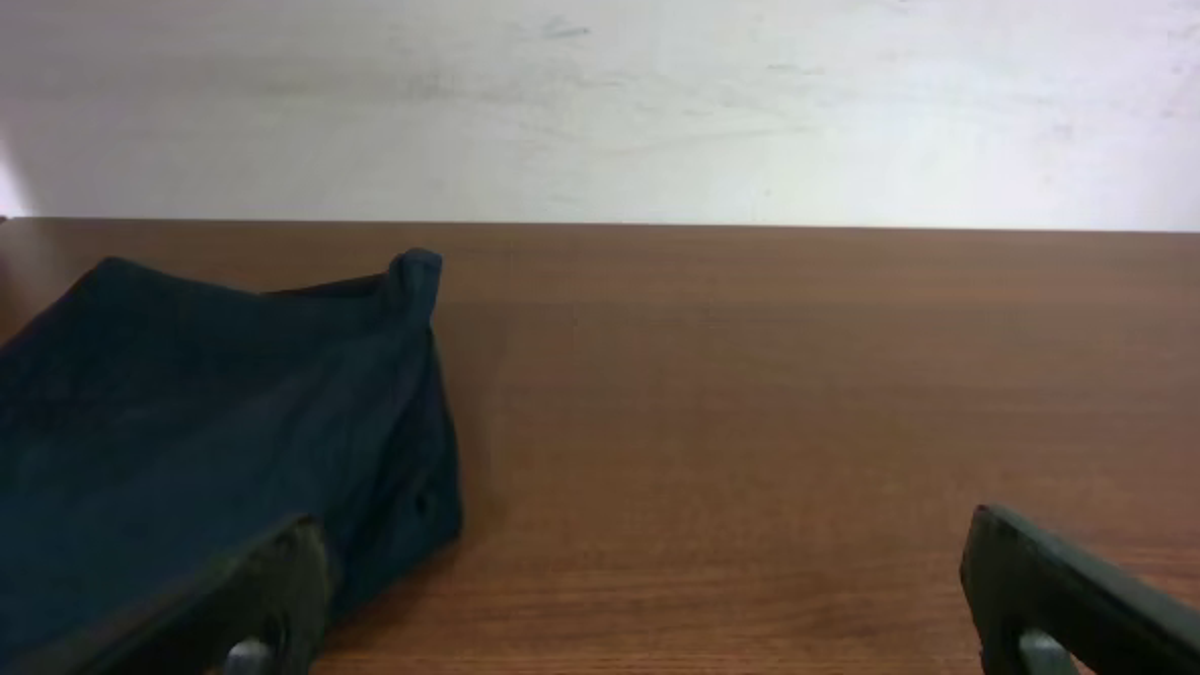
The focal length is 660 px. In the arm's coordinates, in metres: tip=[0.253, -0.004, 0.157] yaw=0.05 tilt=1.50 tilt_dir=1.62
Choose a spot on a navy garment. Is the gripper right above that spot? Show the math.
Navy garment: at (183, 432)
Going straight down, the gripper lands: below the picture
Offset right in the picture ~ -0.196 m
Offset up in the picture ~ 0.148 m
Picture right, in the arm's axes = (cos(yaw), sin(yaw)) = (cos(0.05), sin(0.05)) = (0.999, 0.050)
Picture up, in the arm's axes = (-sin(yaw), cos(yaw)) = (-0.050, 0.999)
Move = offset right * picture right + offset up * picture up = -0.196 * (0.999, 0.050) + 0.148 * (-0.050, 0.999) = (-0.203, 0.138) m
New position = tip + move = (0.253, -0.004) + (-0.203, 0.138) = (0.050, 0.134) m
Length of the move = sqrt((-0.203)**2 + 0.138**2) = 0.245 m
Lined up (within 0.02 m)? 0.245 >= 0.02, so no
